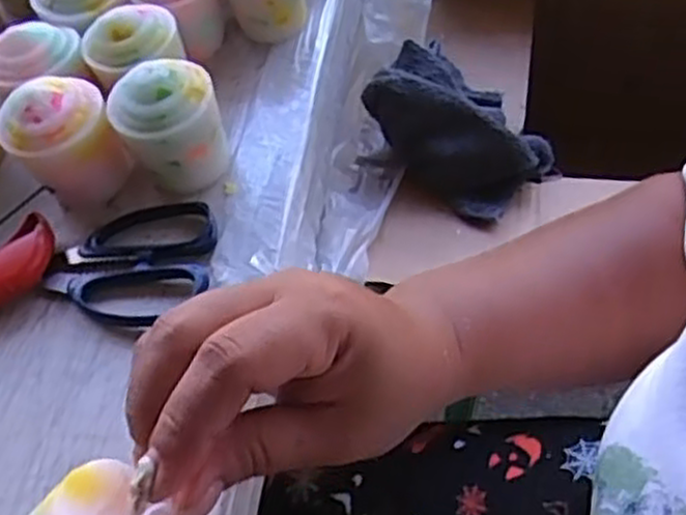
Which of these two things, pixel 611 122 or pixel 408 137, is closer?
pixel 408 137

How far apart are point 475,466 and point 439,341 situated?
0.242 m

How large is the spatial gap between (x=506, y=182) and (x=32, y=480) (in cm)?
34.2

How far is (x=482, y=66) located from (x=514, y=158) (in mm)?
135

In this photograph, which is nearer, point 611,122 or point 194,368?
point 194,368

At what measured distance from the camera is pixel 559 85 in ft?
2.664

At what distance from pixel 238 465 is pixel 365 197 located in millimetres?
347

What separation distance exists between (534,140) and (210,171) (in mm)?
246

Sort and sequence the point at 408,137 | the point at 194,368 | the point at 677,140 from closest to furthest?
the point at 194,368
the point at 408,137
the point at 677,140

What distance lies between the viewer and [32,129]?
0.440 meters

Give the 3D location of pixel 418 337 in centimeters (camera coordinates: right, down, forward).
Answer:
(2.7, 2.7, 27.0)

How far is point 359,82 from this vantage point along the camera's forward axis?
0.622 m

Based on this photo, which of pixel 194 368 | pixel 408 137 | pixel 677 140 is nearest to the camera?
pixel 194 368

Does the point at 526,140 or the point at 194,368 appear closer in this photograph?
the point at 194,368

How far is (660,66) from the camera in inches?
30.44

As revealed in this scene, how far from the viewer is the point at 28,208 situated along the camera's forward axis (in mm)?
469

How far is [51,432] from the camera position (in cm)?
40.5

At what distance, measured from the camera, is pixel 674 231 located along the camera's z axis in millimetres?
354

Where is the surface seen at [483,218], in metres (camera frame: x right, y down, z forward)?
(0.099, -0.028, 0.540)

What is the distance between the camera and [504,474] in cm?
48.6

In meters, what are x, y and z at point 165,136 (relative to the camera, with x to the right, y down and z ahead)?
(-0.094, -0.066, 0.435)

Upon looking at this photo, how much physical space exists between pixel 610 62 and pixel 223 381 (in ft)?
2.242

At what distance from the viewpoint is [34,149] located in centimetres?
44.3
